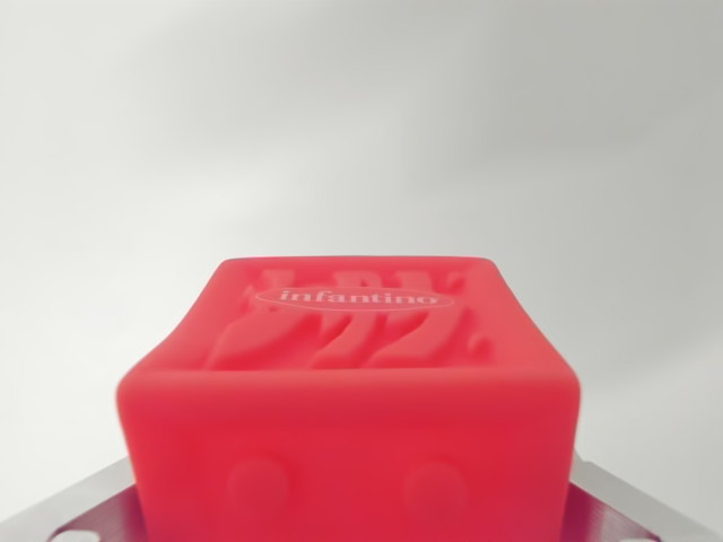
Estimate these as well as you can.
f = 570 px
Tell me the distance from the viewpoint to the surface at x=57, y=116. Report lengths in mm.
218 millimeters.
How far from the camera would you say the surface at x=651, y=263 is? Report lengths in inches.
9.2 inches.
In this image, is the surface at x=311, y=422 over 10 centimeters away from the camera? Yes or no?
No.
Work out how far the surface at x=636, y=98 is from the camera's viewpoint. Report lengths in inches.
8.5 inches.
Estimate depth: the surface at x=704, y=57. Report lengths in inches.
8.3 inches.
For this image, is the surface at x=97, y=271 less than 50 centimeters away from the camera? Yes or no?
Yes.
